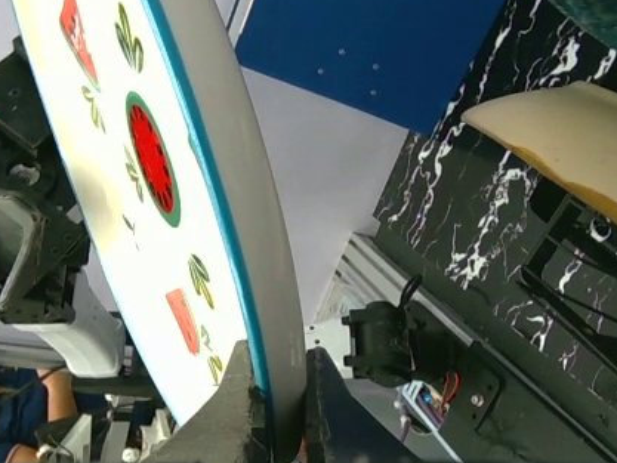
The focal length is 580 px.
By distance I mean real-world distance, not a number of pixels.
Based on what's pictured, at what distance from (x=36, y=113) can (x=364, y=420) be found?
1.008ft

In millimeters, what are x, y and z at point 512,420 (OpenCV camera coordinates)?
(219, 203, 611)

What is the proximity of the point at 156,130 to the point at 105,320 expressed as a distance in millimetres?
450

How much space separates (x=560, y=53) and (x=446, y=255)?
272mm

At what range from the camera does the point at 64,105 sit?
0.226 meters

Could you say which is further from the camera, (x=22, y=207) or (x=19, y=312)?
(x=19, y=312)

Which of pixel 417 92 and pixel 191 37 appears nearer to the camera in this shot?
pixel 191 37

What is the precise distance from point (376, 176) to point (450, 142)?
15.8 centimetres

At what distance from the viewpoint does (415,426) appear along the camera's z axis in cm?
73.1

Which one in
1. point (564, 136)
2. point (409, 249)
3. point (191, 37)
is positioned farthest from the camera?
point (409, 249)

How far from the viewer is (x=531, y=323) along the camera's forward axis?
625mm

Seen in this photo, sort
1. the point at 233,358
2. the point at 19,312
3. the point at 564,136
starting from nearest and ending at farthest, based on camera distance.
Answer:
the point at 233,358, the point at 564,136, the point at 19,312

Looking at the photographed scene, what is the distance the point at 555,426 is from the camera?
56.6cm

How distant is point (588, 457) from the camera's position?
1.742ft

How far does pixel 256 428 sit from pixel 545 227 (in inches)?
24.36

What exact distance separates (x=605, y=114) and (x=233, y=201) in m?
0.129

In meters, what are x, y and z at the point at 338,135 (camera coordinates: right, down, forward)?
(0.044, -0.143, 0.885)

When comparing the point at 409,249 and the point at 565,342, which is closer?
the point at 565,342

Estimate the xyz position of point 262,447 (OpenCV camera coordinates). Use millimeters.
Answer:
(-7, 33, 86)

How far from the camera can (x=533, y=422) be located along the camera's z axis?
590 millimetres

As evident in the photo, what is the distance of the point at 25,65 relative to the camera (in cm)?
33.7

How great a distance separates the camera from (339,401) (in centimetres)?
9.6

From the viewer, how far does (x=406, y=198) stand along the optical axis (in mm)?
872
